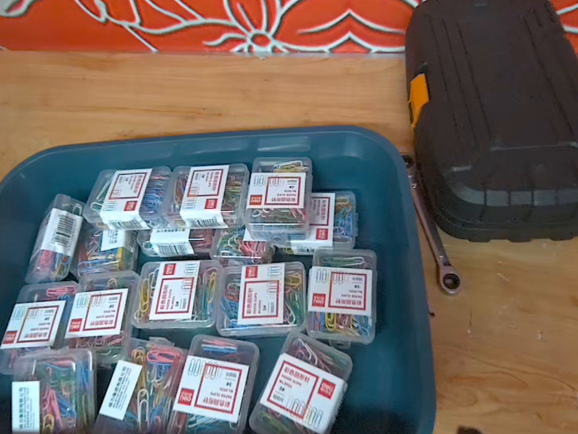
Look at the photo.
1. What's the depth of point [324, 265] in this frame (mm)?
The depth is 329 millimeters.
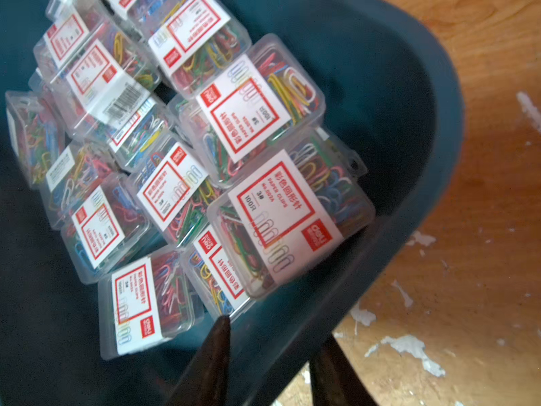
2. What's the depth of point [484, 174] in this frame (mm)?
The depth is 130 millimeters.
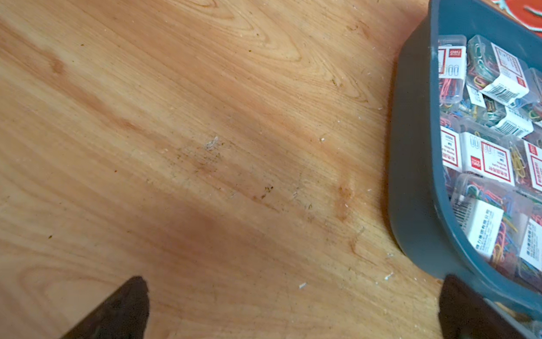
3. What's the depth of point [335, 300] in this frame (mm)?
The depth is 198 millimeters.
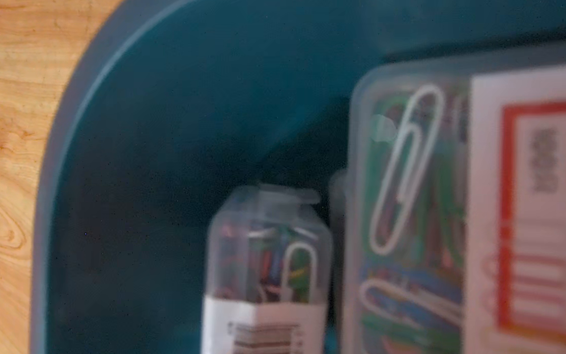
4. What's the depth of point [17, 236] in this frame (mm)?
The depth is 211 millimeters.
